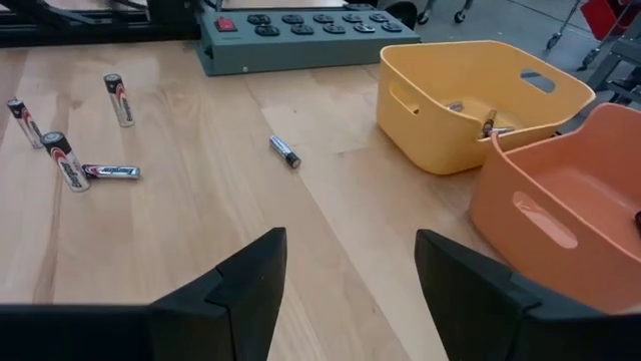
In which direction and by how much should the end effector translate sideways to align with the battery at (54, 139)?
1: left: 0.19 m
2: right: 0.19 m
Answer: 1
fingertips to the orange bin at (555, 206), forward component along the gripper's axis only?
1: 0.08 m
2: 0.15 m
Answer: 1
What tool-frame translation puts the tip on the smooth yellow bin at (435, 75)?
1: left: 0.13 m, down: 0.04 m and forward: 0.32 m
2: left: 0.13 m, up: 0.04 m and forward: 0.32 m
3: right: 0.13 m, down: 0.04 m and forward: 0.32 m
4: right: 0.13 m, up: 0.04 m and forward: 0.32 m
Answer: 4
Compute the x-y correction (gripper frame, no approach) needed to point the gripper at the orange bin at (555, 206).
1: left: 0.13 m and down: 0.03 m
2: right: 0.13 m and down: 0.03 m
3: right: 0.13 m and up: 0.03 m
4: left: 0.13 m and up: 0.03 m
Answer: 2
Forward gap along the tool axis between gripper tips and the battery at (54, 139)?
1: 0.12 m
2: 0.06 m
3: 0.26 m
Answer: 1
